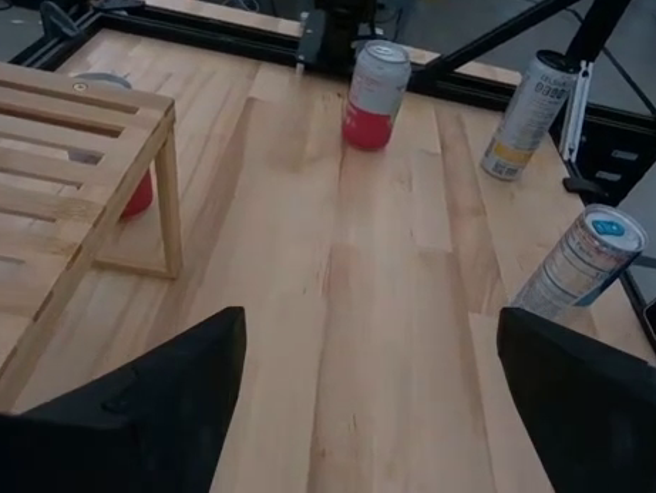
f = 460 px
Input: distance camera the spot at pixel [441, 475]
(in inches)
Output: Around 13.1 inches.
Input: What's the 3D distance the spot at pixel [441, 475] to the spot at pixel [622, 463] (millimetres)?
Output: Around 301 millimetres.
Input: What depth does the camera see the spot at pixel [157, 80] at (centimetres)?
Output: It's 64.3 centimetres away.
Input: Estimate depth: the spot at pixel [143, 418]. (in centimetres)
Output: Maybe 6.1 centimetres.
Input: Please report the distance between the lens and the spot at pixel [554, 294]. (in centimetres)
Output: The depth is 38.7 centimetres.
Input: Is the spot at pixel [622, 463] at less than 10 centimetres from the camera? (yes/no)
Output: Yes.
